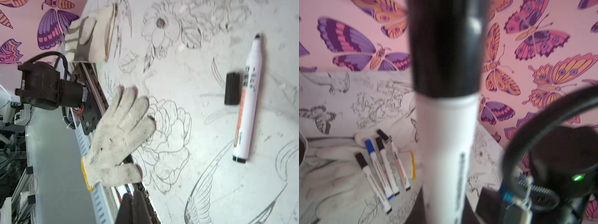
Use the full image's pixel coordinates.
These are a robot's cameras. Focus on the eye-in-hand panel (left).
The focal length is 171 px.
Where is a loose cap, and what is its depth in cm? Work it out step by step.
Location: (232, 88)
Opposite edges: (232, 105), (234, 71)
Size in pixels = sqrt((234 - 232)^2 + (105 - 71)^2) = 34 px
True size ≈ 3.5 cm
Distance = focal length * true size / size in pixels = 171 * 3.5 / 34 = 17.6 cm
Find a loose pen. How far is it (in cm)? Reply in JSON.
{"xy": [247, 99], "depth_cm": 17.6}
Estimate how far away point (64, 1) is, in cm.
57.0
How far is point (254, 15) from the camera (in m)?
0.190
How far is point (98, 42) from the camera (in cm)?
42.7
